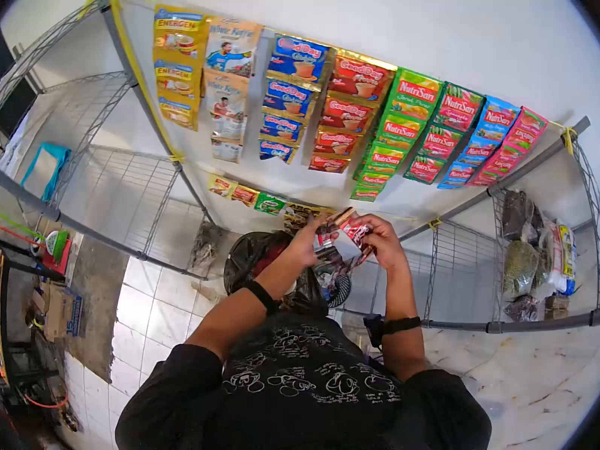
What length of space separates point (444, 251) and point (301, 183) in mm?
508

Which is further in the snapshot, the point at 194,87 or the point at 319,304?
the point at 319,304

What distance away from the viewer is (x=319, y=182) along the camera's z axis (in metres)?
0.693

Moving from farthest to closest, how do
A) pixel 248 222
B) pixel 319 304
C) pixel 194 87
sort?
pixel 248 222
pixel 319 304
pixel 194 87

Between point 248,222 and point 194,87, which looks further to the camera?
point 248,222

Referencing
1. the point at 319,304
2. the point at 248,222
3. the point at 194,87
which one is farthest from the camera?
the point at 248,222

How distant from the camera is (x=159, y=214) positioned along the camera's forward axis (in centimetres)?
60.8

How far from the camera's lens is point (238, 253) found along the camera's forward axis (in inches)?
38.48

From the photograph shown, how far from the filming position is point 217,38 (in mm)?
231

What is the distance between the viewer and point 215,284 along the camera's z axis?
56.76 inches

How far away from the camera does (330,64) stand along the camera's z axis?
0.264m

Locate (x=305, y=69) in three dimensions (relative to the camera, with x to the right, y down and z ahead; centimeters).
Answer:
(0.9, -22.3, 27.5)

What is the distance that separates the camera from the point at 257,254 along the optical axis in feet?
2.949

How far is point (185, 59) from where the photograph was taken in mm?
269

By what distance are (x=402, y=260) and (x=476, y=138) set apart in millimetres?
280

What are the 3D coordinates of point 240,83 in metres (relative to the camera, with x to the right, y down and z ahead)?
(-0.093, -0.227, 0.311)

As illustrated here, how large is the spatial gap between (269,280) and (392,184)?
0.428m

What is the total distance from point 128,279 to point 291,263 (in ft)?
4.883

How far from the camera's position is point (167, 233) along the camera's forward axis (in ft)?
3.214

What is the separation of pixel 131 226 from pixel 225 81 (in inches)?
24.23

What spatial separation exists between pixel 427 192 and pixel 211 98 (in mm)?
565

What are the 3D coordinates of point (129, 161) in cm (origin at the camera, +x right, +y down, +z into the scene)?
(-62.0, -22.9, 64.7)
